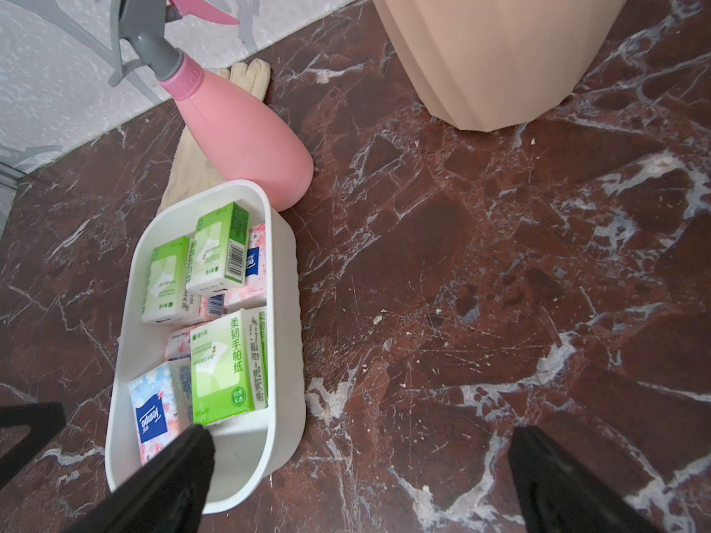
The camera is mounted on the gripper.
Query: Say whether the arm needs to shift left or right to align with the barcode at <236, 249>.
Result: left
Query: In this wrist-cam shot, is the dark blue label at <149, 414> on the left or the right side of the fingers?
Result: left
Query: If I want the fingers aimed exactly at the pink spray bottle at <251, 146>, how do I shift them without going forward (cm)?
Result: left 10.1, then up 4.6
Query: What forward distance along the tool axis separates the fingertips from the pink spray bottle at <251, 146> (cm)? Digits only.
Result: 23.1
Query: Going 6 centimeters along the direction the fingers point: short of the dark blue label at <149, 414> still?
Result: Yep.
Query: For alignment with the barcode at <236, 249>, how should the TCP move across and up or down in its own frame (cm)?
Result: left 11.7, then down 3.5
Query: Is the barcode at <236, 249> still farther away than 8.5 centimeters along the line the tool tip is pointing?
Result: Yep.
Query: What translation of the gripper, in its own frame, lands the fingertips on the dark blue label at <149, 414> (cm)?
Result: left 17.6, then down 13.5, then forward 11.4
